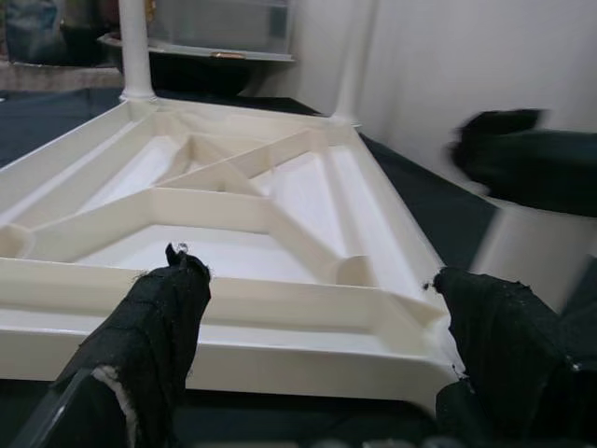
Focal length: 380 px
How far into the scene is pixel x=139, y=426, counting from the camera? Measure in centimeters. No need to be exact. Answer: 6
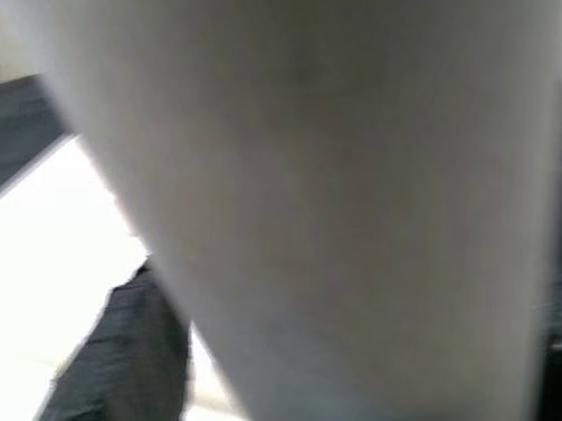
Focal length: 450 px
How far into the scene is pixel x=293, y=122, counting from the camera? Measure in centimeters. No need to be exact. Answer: 4
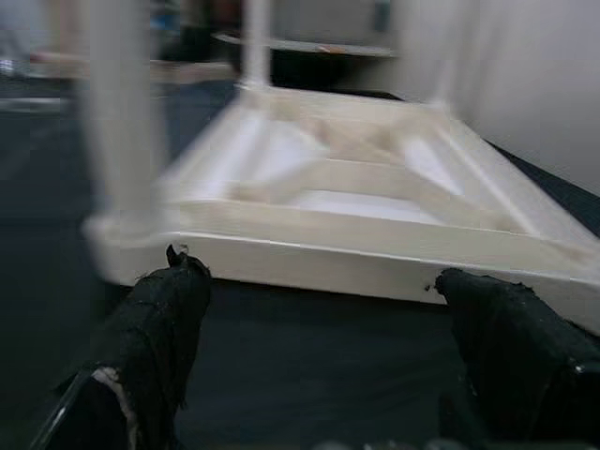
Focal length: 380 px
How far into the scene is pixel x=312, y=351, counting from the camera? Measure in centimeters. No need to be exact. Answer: 20
